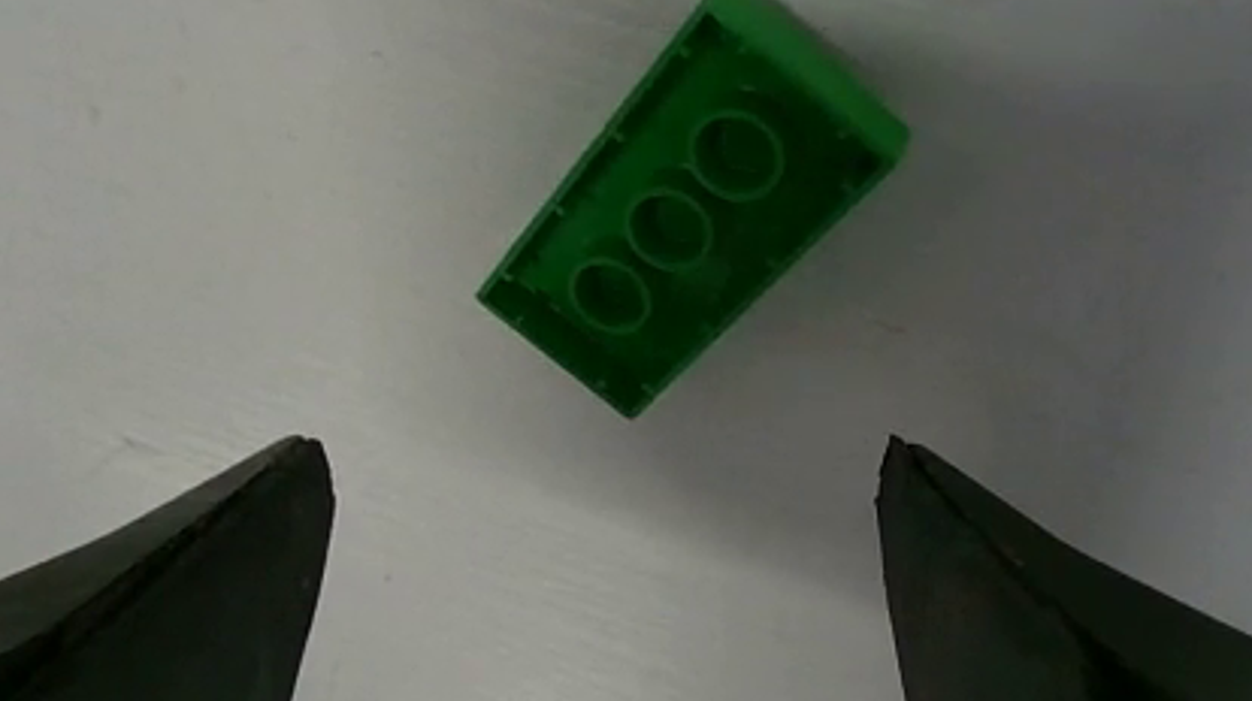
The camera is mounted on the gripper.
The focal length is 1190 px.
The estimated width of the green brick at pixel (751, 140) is 1.2 in.
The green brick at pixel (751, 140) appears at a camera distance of 6.2 in.
